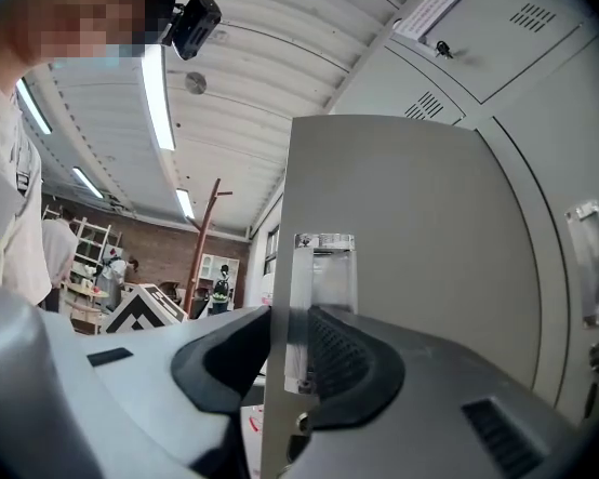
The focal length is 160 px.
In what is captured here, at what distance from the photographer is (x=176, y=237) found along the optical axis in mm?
3998

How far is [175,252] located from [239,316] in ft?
16.947

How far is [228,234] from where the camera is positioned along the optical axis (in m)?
4.472

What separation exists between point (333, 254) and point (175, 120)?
96.74 inches

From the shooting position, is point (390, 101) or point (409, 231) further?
point (390, 101)

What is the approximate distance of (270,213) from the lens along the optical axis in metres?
3.254

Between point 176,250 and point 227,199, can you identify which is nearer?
point 227,199

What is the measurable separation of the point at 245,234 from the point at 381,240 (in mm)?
4922

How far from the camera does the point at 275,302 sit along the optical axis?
109 mm

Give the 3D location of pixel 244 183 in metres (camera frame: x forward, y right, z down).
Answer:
(2.674, -0.960, -0.990)

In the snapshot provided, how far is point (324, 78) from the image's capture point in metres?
1.109

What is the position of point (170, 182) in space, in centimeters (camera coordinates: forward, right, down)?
(227.7, -227.3, -98.5)

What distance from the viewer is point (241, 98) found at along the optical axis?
127.3cm

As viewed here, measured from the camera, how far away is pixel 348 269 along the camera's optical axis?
4.32 inches

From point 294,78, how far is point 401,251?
180.6 centimetres

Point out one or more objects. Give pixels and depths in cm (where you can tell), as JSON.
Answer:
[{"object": "brick wall", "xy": [163, 250], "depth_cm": 376.2}, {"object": "ribbed ceiling", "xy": [256, 28]}]

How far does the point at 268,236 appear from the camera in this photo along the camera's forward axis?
4.112 meters
